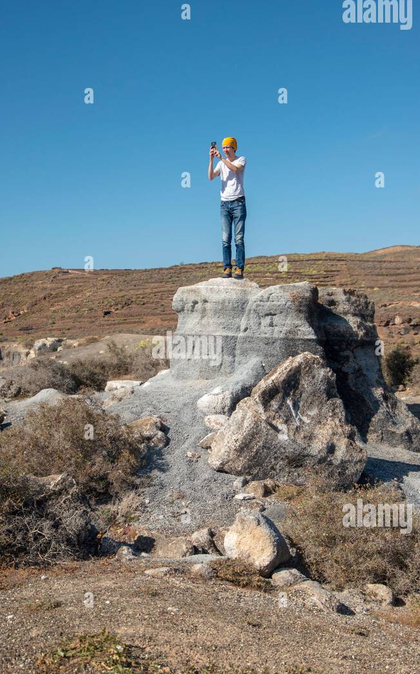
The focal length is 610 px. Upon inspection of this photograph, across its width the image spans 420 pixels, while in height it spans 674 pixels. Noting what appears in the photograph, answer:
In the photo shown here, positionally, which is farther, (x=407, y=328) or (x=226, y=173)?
(x=407, y=328)

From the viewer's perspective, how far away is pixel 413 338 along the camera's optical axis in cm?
2669

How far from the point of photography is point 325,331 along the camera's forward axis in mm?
10994

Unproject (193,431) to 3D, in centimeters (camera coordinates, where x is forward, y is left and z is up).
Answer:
(928, 25, -144)

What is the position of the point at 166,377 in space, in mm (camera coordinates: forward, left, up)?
(11281, 807, -743)

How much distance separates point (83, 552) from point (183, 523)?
1.45m

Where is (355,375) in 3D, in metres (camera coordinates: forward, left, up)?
(10.89, -2.55, -0.68)

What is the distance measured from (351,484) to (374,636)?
3.44m

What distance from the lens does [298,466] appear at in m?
8.16

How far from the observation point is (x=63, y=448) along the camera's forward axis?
8135 millimetres

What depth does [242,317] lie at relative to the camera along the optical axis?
1036 cm

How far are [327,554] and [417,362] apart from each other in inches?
461

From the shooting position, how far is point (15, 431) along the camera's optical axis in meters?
8.85

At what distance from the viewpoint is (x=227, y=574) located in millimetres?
5618

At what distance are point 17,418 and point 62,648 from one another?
7596 millimetres

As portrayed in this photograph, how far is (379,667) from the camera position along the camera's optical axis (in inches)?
166

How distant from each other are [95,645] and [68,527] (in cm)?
252

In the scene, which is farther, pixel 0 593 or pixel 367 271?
pixel 367 271

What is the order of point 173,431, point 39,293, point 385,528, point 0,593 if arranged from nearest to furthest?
1. point 0,593
2. point 385,528
3. point 173,431
4. point 39,293

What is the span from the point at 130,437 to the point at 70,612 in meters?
4.32

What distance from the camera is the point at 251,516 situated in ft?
20.4

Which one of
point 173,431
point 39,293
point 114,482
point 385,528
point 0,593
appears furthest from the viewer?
point 39,293
